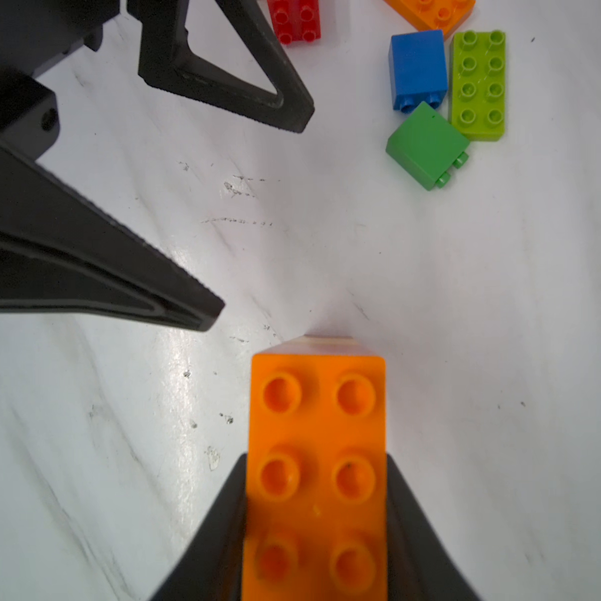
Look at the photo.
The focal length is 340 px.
tool tip to the blue brick located at column 415, row 57, distance please
a: 0.44 meters
b: 1.69 meters
c: 0.22 meters
d: 0.86 meters
-> c
